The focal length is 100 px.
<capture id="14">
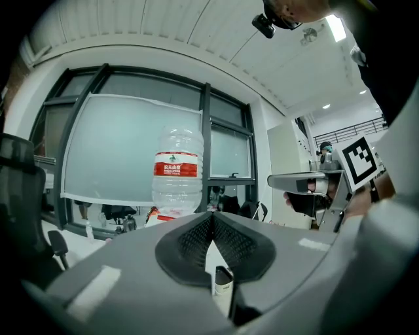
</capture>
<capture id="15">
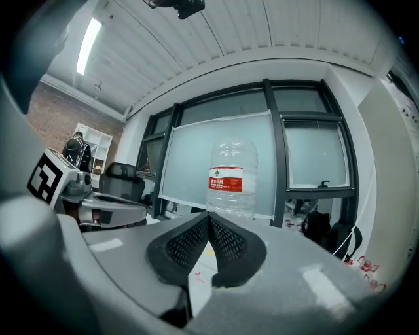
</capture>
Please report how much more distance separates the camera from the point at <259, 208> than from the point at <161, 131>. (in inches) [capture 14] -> Around 24.6 inches, I think.
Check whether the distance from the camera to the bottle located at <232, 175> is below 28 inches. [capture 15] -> yes
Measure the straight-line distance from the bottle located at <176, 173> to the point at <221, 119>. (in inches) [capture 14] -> Just about 46.2 inches.
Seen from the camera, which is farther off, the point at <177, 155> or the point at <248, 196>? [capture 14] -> The point at <248, 196> is the farther one.
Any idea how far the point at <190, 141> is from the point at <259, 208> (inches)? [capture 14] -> approx 43.1 inches
